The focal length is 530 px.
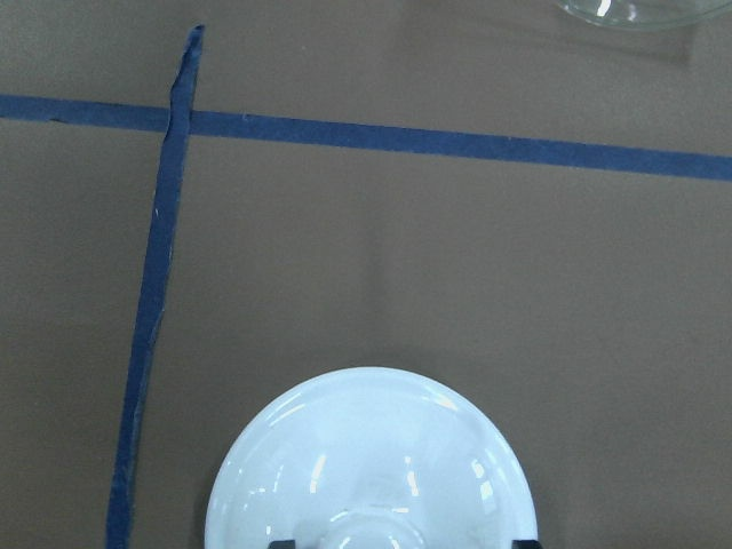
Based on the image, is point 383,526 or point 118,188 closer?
point 383,526

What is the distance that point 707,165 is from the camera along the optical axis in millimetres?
206

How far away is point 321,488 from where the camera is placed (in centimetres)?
18.1

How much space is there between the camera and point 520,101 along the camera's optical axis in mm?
210

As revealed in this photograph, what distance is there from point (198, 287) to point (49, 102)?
0.319ft

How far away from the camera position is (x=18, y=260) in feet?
0.67

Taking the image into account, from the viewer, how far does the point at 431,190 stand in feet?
0.67

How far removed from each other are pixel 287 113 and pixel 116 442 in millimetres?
139

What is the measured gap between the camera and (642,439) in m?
0.19

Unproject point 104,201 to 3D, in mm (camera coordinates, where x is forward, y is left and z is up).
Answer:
(205, 101, 29)

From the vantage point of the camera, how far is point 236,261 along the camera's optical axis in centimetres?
20.2

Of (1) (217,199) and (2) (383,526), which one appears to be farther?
(1) (217,199)

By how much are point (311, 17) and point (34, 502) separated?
0.696ft

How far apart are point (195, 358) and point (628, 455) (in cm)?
16.3

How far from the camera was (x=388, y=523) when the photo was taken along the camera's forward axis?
180mm

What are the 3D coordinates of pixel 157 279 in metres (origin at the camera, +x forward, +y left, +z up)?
(0.201, 0.079, -0.001)

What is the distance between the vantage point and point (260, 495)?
0.18 metres

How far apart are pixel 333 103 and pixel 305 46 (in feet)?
0.09

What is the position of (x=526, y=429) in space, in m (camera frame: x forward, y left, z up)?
(0.194, -0.059, -0.056)
